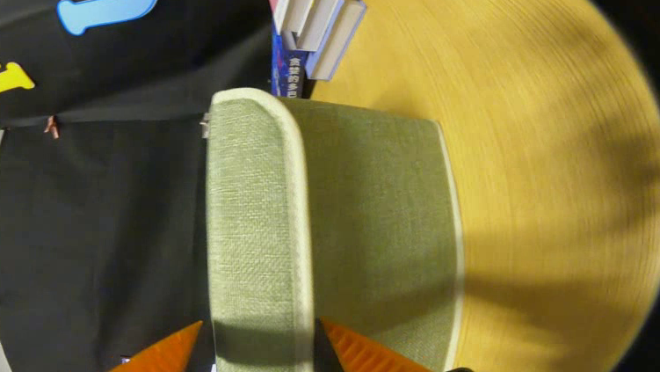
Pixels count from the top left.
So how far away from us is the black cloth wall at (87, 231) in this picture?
Around 77.4 cm.
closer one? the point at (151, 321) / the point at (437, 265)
The point at (437, 265) is closest.
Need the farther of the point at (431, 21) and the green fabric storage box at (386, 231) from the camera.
I think the point at (431, 21).
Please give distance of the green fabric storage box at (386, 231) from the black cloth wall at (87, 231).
About 110.9 cm, straight-line.
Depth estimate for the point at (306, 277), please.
About 12.2 cm from the camera.
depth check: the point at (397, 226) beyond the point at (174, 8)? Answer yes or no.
No.
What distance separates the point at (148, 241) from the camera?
Close to 84.6 cm.
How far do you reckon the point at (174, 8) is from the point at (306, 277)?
It's about 85.1 cm.
